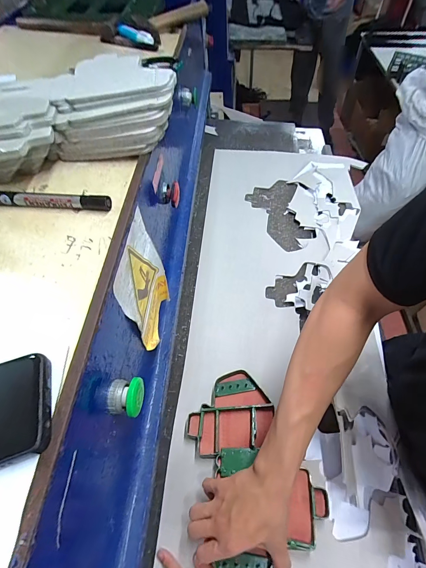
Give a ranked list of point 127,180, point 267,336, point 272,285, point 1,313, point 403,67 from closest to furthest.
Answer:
point 1,313, point 127,180, point 267,336, point 272,285, point 403,67

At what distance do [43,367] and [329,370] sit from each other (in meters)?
0.292

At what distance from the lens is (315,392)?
32.5cm

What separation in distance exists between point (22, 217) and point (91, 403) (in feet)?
0.753

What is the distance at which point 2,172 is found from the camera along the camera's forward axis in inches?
14.22

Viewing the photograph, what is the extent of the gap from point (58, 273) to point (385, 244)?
0.335m

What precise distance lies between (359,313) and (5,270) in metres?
0.380

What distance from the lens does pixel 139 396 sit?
0.290 meters

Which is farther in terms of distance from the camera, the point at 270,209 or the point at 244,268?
the point at 270,209

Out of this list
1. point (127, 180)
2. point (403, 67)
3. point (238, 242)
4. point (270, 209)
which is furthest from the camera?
point (403, 67)

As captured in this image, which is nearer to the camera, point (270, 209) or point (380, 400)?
point (380, 400)

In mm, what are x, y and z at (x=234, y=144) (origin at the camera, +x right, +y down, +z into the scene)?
(77, -460, 990)

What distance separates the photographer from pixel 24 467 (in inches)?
7.44

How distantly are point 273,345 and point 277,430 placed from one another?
0.257 metres

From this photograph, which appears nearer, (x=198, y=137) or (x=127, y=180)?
(x=127, y=180)

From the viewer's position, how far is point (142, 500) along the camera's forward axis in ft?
1.087

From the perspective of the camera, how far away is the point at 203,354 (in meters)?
0.616

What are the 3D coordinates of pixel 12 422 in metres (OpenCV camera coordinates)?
(-0.139, 0.097, 0.198)

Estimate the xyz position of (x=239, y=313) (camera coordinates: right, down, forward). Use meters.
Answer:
(0.062, 0.070, 0.633)

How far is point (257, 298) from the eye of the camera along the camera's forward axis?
638mm

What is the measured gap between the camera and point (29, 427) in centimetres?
19.6

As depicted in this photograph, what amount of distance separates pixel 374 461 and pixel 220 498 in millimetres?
261

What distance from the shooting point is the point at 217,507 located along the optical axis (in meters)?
0.334
